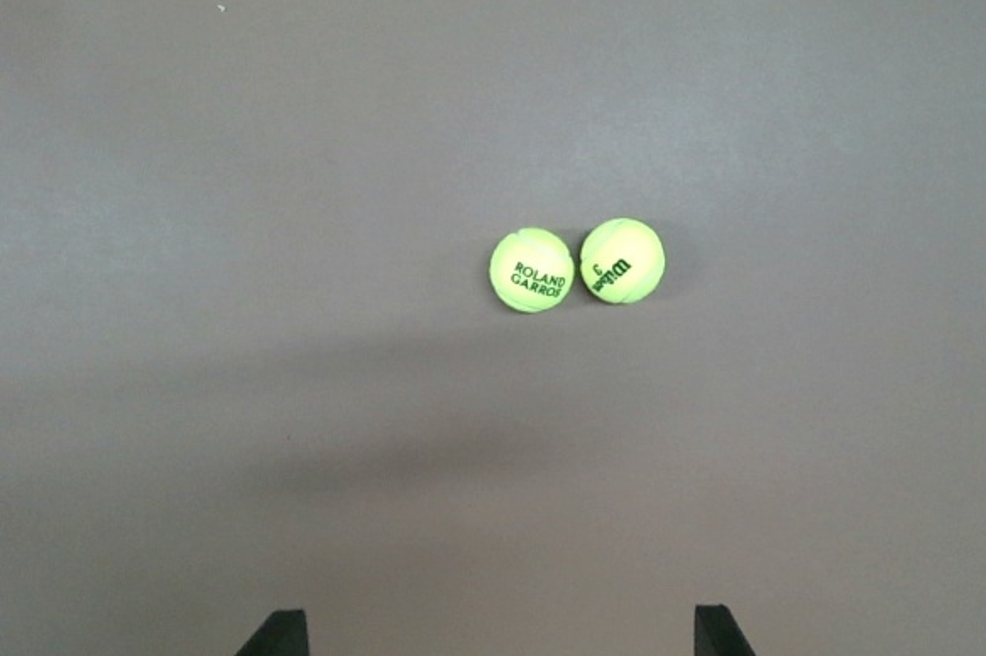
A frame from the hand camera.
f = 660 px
fingertip line-up move for the tennis ball at 621,254:
7.2 cm to the right / 11.6 cm up
remaining stroke from the gripper tips to the tennis ball at 621,254:
35.2 cm
